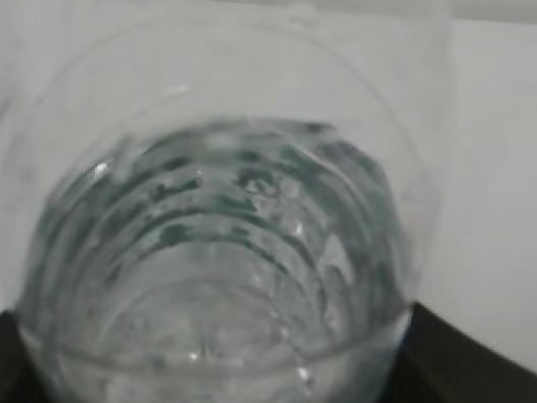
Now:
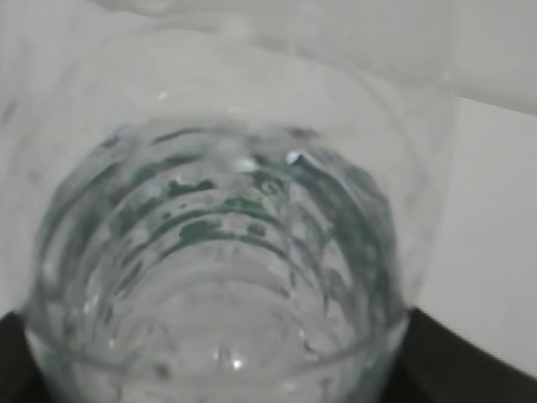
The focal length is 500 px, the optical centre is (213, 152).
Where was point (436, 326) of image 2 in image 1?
on the gripper
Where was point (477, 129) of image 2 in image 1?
out of view
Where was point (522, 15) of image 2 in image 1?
out of view
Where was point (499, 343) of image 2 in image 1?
out of view
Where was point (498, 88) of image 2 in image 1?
out of view
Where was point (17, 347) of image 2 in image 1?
on the gripper
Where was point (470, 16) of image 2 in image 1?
out of view
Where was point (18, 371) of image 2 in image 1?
on the gripper
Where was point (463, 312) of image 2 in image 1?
out of view
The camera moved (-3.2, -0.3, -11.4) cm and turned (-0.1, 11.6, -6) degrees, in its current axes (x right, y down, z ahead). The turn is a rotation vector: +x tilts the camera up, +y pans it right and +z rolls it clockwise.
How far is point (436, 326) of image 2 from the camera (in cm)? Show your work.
In image 1: it moves with the camera, so can't triangulate
Depth ≈ 8.1 cm
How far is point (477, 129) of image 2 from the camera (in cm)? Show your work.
In image 1: out of view, so can't triangulate
Depth ≈ 39.5 cm
